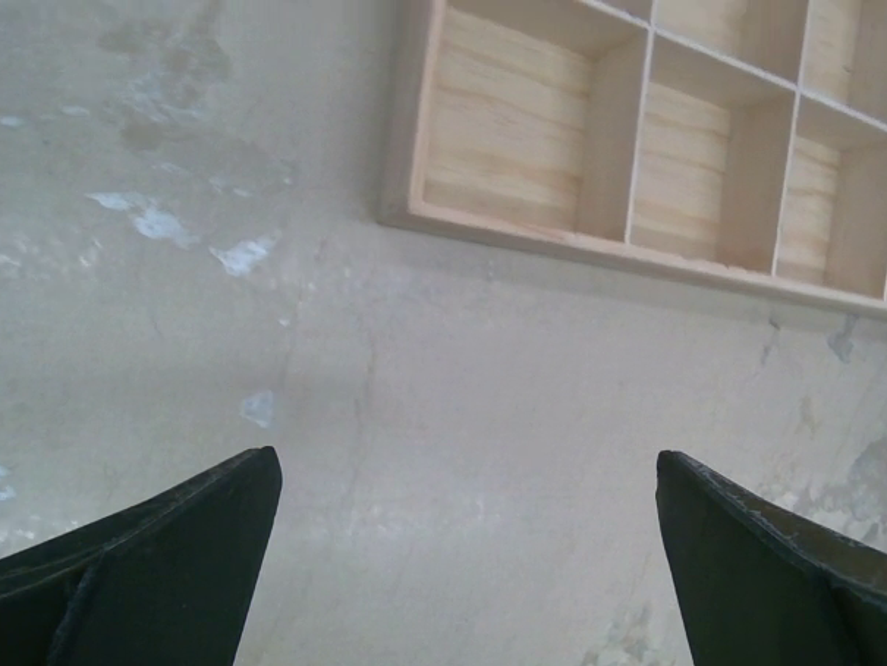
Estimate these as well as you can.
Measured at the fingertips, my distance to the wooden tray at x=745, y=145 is 329 millimeters.
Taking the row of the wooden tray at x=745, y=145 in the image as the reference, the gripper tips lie below it.
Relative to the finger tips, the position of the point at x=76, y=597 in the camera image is lower.
